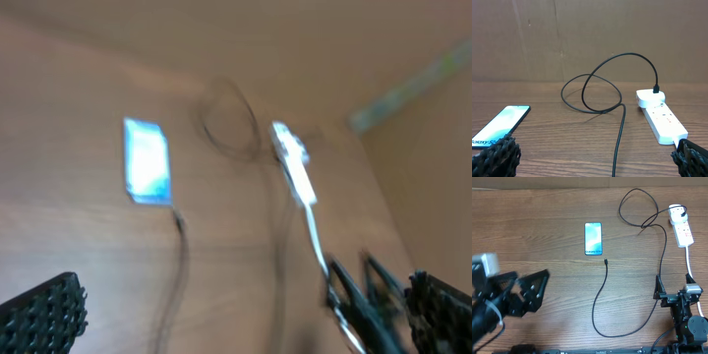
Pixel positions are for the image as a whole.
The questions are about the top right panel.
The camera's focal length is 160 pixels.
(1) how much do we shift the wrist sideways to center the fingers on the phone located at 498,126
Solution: Left by 247 mm
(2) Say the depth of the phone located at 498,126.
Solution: Roughly 384 mm
